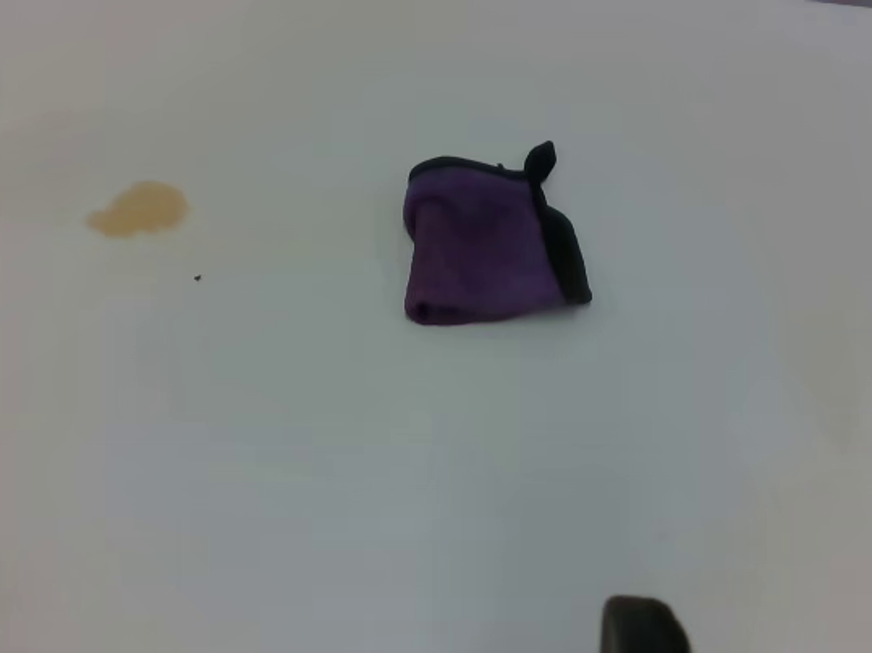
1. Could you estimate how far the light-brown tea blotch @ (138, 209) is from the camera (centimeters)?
63 cm
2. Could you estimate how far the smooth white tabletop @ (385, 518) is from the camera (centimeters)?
52 cm
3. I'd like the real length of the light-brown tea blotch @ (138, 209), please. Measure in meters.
0.06 m
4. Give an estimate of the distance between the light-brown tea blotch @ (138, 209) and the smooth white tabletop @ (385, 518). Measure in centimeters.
27 cm
